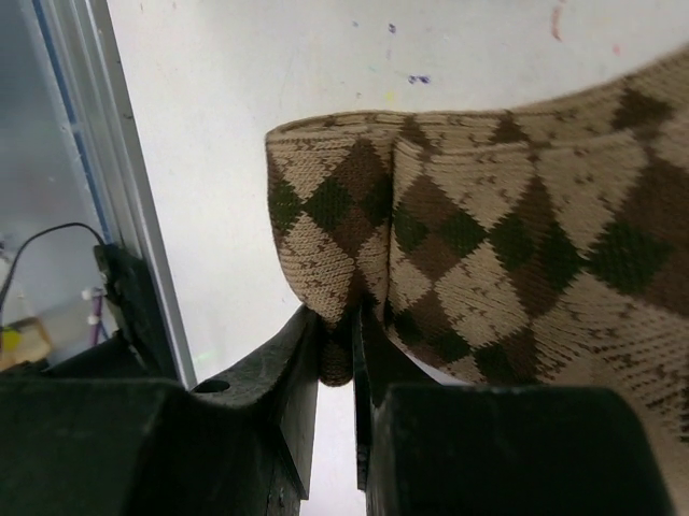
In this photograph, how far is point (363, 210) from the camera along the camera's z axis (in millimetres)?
115

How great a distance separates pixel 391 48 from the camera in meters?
0.120

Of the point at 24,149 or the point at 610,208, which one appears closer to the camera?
the point at 610,208

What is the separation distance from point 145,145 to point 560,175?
0.219 metres

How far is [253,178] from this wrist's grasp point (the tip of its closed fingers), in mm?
72

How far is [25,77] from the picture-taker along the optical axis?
31.2cm

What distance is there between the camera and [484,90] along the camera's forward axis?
107 mm

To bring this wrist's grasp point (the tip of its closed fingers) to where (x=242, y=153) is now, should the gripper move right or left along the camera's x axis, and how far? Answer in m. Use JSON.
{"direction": "left", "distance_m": 0.042}

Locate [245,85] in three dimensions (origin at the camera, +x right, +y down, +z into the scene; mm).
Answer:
(-42, -66, 164)

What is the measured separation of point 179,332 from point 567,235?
0.921 feet

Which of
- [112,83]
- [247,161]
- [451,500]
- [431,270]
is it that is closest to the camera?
[451,500]

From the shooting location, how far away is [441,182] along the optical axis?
10.4 cm

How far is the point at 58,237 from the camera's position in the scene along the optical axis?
40.9cm

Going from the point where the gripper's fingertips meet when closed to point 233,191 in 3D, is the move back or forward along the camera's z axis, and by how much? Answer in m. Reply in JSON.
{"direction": "forward", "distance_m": 0.046}

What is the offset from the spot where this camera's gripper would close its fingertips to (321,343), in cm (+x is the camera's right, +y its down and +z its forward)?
(-0.4, 0.8, -2.1)

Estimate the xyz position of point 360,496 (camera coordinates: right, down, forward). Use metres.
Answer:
(0.004, 0.126, 0.221)

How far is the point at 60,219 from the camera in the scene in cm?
38.1

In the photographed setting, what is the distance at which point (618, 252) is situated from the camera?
8.2 cm

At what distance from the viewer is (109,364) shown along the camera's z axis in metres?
0.305

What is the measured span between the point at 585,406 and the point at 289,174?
9.3 cm

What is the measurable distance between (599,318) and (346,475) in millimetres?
178

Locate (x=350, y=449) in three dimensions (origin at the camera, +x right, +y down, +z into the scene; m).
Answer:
(-0.002, 0.097, 0.211)

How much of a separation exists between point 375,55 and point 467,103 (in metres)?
0.032

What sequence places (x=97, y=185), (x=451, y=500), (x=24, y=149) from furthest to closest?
1. (x=24, y=149)
2. (x=97, y=185)
3. (x=451, y=500)

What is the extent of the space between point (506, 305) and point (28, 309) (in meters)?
0.789

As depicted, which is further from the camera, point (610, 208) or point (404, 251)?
point (404, 251)

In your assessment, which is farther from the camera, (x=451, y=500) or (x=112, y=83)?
(x=112, y=83)
